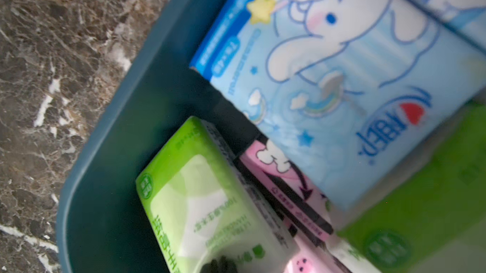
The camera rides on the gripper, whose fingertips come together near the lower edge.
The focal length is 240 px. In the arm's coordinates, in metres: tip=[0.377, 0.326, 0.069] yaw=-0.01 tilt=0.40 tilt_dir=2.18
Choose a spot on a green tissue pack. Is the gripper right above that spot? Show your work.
Green tissue pack: pixel (212, 216)
Going straight down, the gripper lands at: (236, 210)
Offset right in the image ≈ -0.003 m
Offset up in the image ≈ 0.019 m (measured in the arm's xy plane; from this camera angle, the point appears below the landing spot)
Image right, in the arm's axes = (cos(yaw), sin(yaw)) = (cos(-0.01), sin(-0.01)) = (1.000, -0.010)
Image up, in the arm's axes = (-sin(yaw), cos(yaw)) = (0.010, 1.000)
Move = offset right × image right + offset up × image up = -0.003 × (1.000, -0.010) + 0.019 × (0.010, 1.000) = (-0.003, 0.019) m
New position = tip + move = (0.377, 0.326) + (-0.003, 0.019) = (0.374, 0.345) m
Length of the move = √((-0.003)² + 0.019²) = 0.019 m
Lined up (within 0.02 m)? 0.019 < 0.02, so yes
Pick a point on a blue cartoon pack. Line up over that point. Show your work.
Blue cartoon pack: pixel (344, 72)
Going straight down, the gripper lands at: (236, 210)
Offset right in the image ≈ 0.040 m
Offset up in the image ≈ 0.071 m
Image right, in the arm's axes = (cos(yaw), sin(yaw)) = (cos(-0.01), sin(-0.01)) = (1.000, -0.010)
Image up, in the arm's axes = (-sin(yaw), cos(yaw)) = (0.010, 1.000)
Move = offset right × image right + offset up × image up = 0.040 × (1.000, -0.010) + 0.071 × (0.010, 1.000) = (0.041, 0.071) m
New position = tip + move = (0.377, 0.326) + (0.041, 0.071) = (0.418, 0.397) m
Length of the move = √(0.041² + 0.071²) = 0.082 m
Already lined up (within 0.02 m)? 0.082 ≥ 0.02, so no
